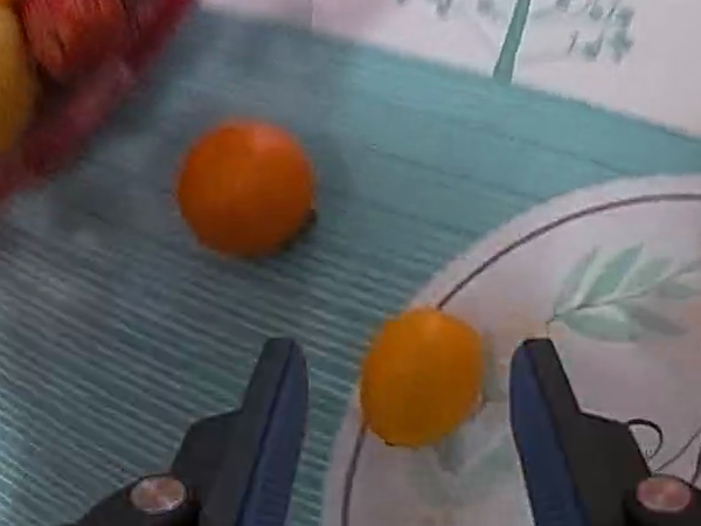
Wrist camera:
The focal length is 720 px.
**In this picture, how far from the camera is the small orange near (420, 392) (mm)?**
Estimated at 172 millimeters.

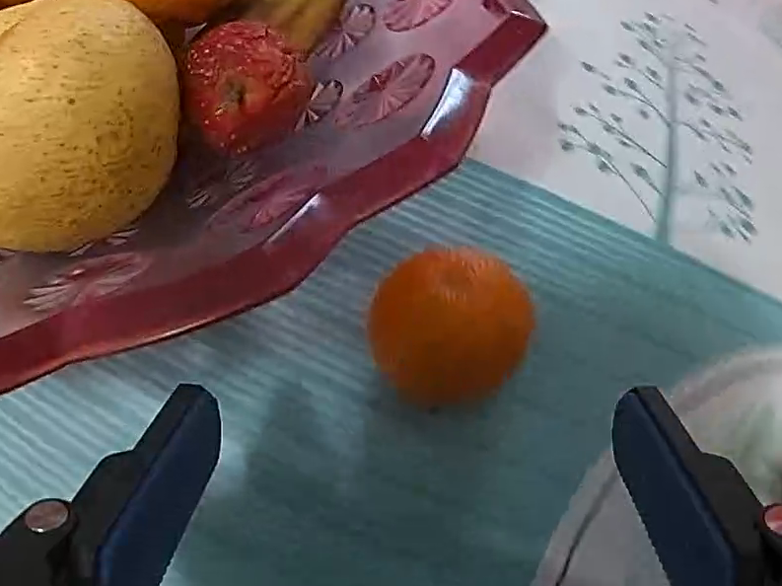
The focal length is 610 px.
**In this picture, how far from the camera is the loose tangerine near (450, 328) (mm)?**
Estimated at 134 millimeters.

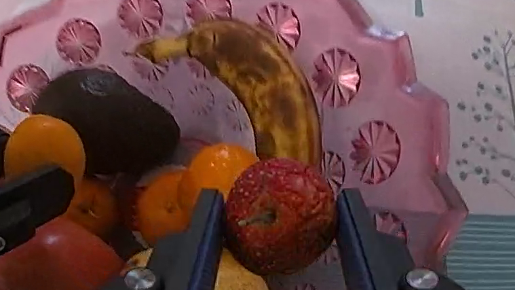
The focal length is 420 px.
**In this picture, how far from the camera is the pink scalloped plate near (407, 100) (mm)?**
Estimated at 175 millimeters.

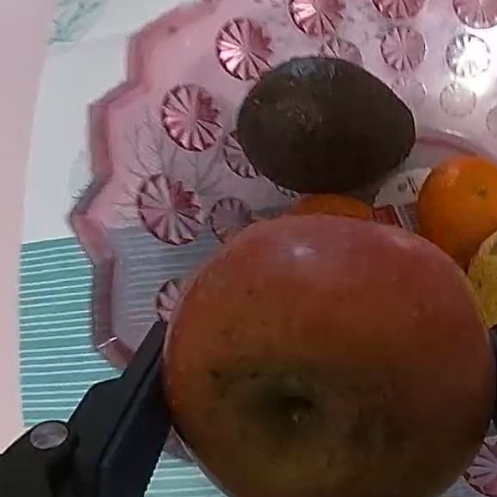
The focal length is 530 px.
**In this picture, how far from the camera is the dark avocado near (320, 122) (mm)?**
Estimated at 198 millimeters.

